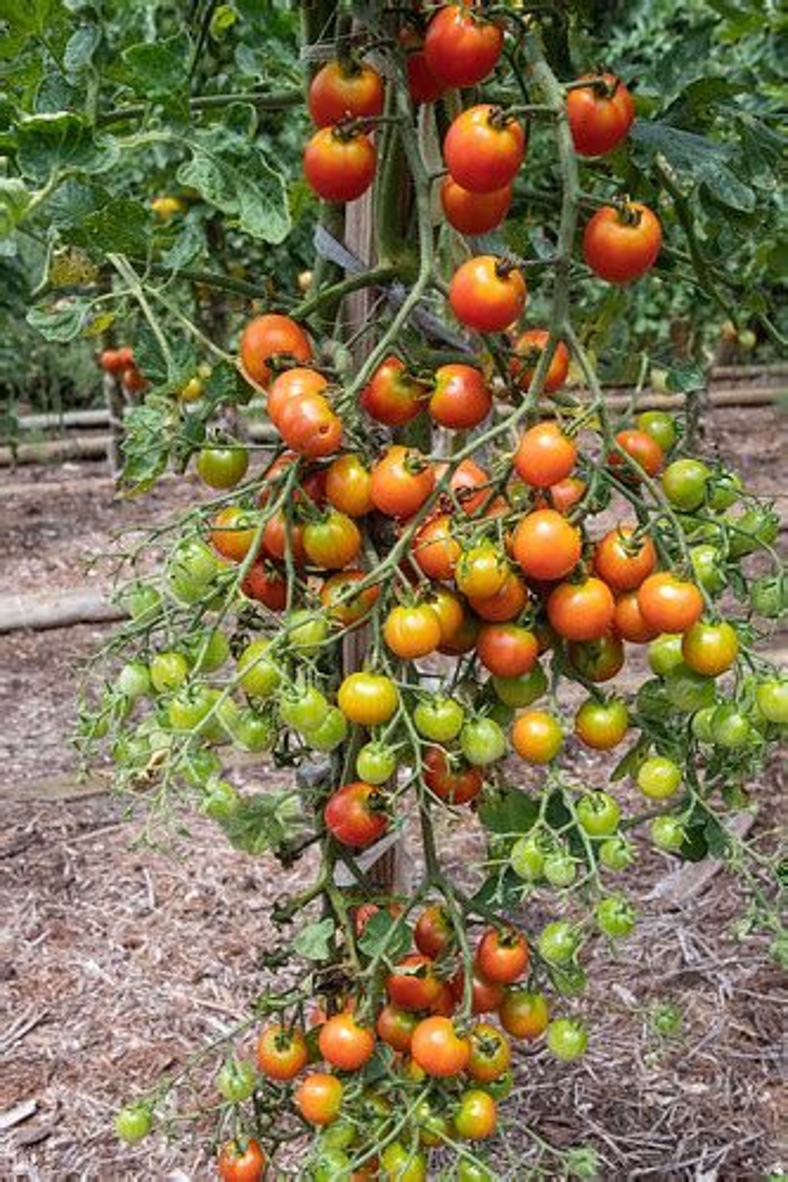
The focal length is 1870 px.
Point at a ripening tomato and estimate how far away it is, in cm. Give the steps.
Location: (623, 242)
Edge pixels: (595, 271), (649, 209)
Span in the image = sqrt((649 - 595)^2 + (271 - 209)^2) = 82 px
Physical span ≈ 3.1 cm
Distance from the camera = focal length * physical span / span in the image = 1870 * 3.1 / 82 = 70.7 cm
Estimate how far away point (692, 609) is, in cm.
66.7
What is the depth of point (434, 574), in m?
0.70
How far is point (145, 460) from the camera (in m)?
0.76
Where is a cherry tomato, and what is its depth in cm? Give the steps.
Location: (599, 114)
Edge pixels: (590, 155), (609, 74)
Span in the image = sqrt((609 - 590)^2 + (155 - 74)^2) = 83 px
Physical span ≈ 3.0 cm
Distance from the camera = focal length * physical span / span in the image = 1870 * 3.0 / 83 = 67.6 cm
